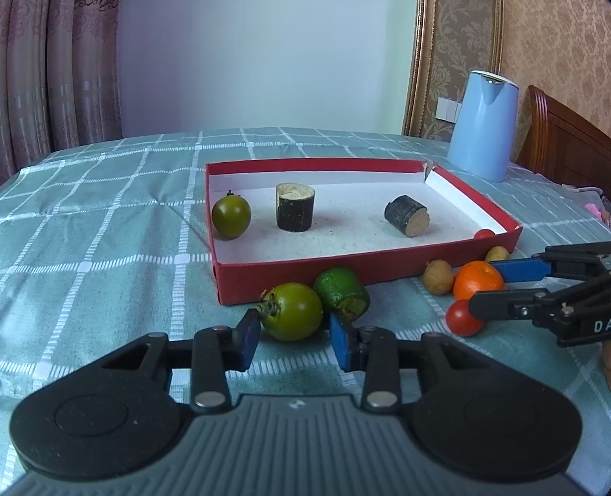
> In this photo, does the blue kettle at x=484, y=124 lie less than 1 m from the point the shot was taken from? True or false?
true
> Let me know the depth of pixel x=116, y=60. Report lengths in meters. Digits only.
0.875
> For this image, determine the depth of pixel x=245, y=92. Report lengths in meters. Digits only.
1.040
> What's the camera's distance to pixel x=96, y=50 in meters? Digits only.
0.750
> How far does the camera sit from the green tomato at x=230, y=217 in meters? Digits only.
0.232
> Can you tell how far pixel x=390, y=89 is from the camera in meters? Digits only.
1.037
> Does the gap between the lens and the teal checked cloth at x=107, y=230 exceed 0.46 m? True or false?
false
